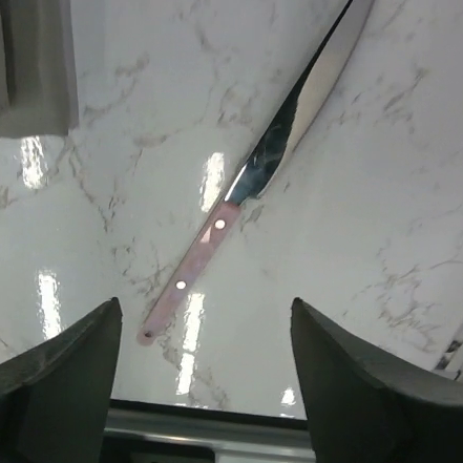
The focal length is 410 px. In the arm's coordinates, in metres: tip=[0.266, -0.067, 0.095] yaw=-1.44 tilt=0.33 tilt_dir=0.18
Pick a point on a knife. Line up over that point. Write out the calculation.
Knife: pixel (313, 86)
Spot straight below the gripper: (208, 212)
Error right in the picture ≈ 0.048 m
Error up in the picture ≈ 0.064 m
Picture right, in the arm's axes = (cos(yaw), sin(yaw)) = (cos(-1.44), sin(-1.44)) = (0.130, -0.991)
Picture up, in the arm's axes = (-sin(yaw), cos(yaw)) = (0.991, 0.130)
Move = error right × picture right + error up × picture up = 0.048 × (0.130, -0.991) + 0.064 × (0.991, 0.130) = (0.070, -0.039) m
New position = tip + move = (0.266, -0.067) + (0.070, -0.039) = (0.336, -0.106) m
Length of the move = √(0.070² + (-0.039)²) = 0.080 m
Lined up before the move (within 0.02 m)? 0.080 ≥ 0.02, so no
